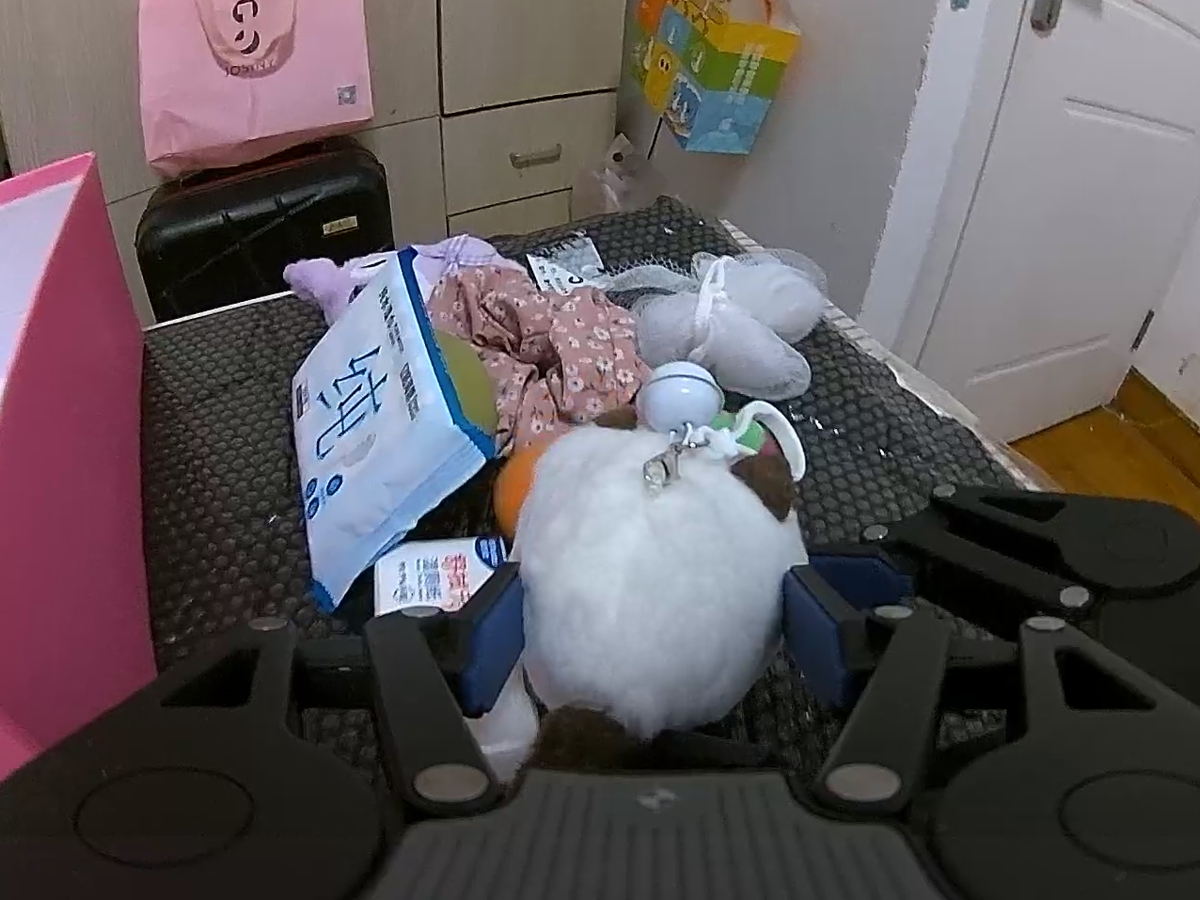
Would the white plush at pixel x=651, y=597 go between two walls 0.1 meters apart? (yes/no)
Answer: yes
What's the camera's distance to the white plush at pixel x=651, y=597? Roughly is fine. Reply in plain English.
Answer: The white plush at pixel x=651, y=597 lies at roughly 14 centimeters from the camera.
